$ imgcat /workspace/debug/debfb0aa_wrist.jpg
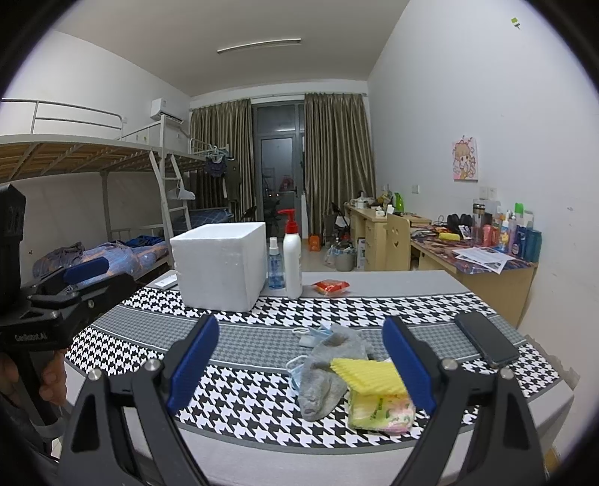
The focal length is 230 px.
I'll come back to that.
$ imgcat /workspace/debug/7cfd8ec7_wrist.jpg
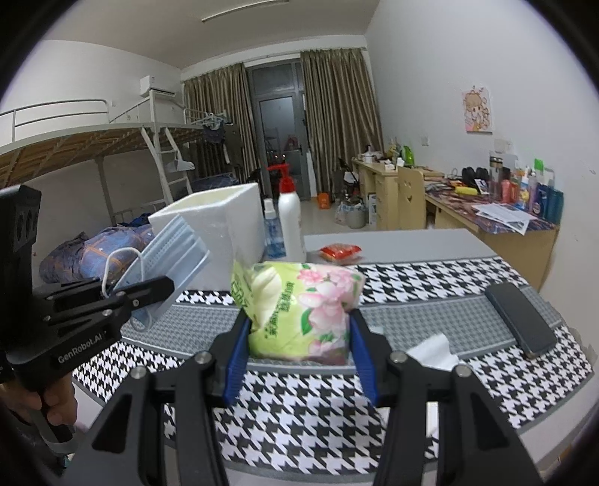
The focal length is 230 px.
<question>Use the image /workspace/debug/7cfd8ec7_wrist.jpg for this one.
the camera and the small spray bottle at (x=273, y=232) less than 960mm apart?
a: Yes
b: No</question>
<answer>a</answer>
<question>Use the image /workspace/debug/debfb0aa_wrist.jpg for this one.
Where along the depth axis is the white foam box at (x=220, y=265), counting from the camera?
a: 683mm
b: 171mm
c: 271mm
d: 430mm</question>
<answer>d</answer>
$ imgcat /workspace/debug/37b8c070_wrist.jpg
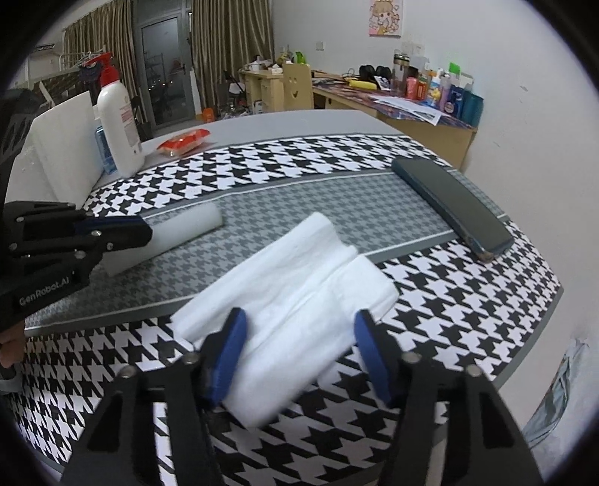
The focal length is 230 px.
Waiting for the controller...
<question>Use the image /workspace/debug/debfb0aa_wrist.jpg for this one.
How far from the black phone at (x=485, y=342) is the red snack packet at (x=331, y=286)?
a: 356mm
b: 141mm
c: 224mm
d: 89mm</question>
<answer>a</answer>
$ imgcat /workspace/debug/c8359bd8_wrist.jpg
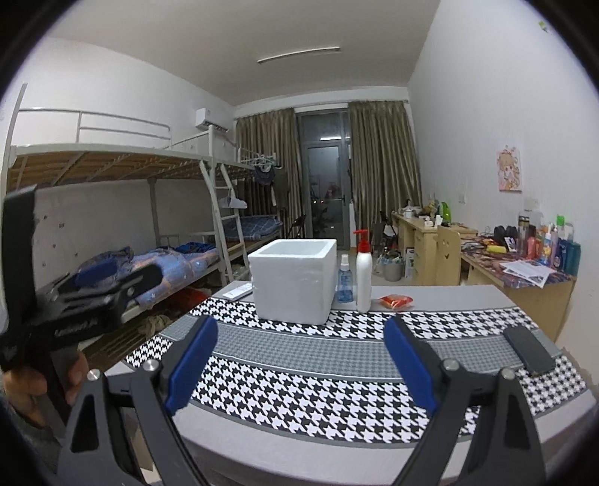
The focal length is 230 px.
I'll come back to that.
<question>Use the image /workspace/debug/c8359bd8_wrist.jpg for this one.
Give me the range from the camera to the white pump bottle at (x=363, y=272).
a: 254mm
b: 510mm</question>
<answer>b</answer>
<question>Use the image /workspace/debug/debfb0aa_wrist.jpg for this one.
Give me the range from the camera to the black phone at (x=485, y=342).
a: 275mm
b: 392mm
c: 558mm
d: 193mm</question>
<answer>a</answer>
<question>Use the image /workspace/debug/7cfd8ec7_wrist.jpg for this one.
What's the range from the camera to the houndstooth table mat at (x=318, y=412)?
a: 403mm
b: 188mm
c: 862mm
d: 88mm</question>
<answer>b</answer>
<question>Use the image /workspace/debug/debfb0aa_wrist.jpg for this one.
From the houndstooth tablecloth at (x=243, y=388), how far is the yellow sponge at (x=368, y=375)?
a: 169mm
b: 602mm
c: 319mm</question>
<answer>a</answer>
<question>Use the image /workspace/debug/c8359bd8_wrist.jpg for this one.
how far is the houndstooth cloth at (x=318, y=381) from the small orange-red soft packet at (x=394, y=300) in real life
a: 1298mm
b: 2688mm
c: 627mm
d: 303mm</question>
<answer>d</answer>
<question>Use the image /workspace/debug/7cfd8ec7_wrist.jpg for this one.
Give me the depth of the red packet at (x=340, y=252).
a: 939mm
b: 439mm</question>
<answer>b</answer>
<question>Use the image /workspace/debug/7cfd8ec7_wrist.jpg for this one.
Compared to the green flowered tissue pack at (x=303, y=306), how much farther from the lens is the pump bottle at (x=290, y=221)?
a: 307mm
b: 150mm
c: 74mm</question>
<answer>a</answer>
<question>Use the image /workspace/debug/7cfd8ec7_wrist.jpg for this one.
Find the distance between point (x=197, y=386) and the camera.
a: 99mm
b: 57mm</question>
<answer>b</answer>
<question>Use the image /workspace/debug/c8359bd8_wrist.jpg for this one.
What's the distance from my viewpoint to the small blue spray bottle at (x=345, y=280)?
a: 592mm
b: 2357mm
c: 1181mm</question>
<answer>a</answer>
